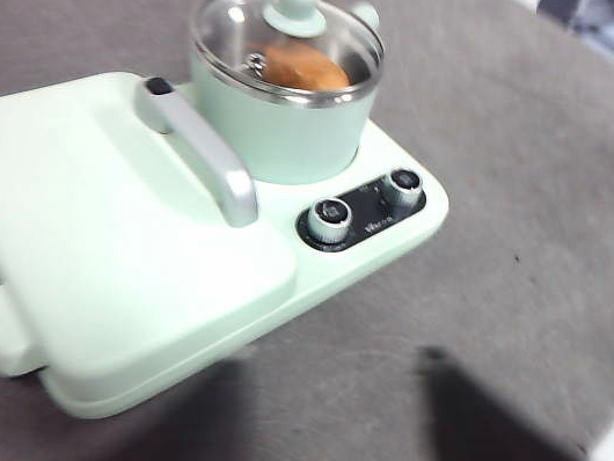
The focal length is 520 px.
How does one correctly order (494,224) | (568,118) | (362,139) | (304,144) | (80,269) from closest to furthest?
(80,269) → (304,144) → (362,139) → (494,224) → (568,118)

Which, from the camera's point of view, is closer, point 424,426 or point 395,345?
point 424,426

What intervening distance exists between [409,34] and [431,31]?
0.143ft

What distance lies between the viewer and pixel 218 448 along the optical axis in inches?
3.83

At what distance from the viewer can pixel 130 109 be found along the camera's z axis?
0.426m

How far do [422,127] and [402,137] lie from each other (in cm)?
3.7

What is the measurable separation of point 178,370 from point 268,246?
97 millimetres

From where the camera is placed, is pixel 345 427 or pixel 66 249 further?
pixel 345 427

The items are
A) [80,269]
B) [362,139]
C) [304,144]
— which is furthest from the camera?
[362,139]

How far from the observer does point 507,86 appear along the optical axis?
2.424 ft

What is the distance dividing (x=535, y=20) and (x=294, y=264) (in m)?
0.779

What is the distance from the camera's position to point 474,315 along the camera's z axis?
18.14 inches

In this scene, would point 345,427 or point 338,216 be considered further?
point 338,216

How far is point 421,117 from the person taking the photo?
0.652m

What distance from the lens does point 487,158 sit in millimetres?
620

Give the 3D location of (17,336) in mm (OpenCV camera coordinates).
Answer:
(-158, 58, 299)

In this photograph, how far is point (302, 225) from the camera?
16.25 inches

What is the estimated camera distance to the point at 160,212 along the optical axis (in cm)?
36.1

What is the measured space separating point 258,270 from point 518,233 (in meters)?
0.320

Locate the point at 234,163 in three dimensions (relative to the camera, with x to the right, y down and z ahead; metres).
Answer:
(-0.048, -0.044, 0.353)

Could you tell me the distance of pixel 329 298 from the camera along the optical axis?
0.445 metres

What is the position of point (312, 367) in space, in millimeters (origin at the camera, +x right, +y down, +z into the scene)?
(4, 105, 401)

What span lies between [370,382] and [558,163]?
1.325 feet
